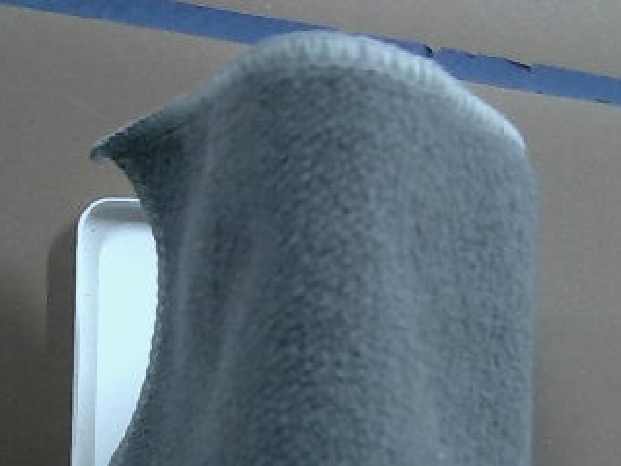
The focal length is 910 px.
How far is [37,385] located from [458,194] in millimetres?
160

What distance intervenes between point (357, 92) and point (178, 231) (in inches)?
2.04

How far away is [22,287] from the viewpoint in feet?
0.871

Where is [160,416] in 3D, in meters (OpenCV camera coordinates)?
(-0.029, 0.035, 0.171)

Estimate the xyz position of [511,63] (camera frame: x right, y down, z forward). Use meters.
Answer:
(0.068, -0.057, 0.320)

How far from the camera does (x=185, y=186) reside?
178 millimetres

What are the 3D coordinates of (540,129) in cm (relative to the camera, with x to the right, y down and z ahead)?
(7.8, -3.5, 32.2)

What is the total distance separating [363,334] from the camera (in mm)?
146

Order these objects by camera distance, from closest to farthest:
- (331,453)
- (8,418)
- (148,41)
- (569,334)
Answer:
1. (331,453)
2. (8,418)
3. (148,41)
4. (569,334)

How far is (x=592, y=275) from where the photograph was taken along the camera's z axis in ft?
1.060

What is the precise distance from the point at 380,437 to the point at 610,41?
0.232m

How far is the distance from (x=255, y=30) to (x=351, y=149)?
156mm

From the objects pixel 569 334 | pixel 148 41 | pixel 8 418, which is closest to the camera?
pixel 8 418

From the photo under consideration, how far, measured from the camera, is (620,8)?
13.17 inches

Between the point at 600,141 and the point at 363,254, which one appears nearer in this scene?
the point at 363,254

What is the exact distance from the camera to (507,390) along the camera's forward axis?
0.161 metres

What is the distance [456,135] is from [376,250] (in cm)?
2.5

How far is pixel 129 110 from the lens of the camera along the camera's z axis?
280mm

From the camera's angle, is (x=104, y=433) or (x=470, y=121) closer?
(x=470, y=121)

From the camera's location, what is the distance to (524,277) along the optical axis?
165 mm

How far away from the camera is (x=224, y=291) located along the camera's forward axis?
15.8 centimetres

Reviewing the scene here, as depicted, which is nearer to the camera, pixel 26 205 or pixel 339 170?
pixel 339 170

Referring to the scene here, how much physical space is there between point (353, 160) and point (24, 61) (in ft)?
0.524
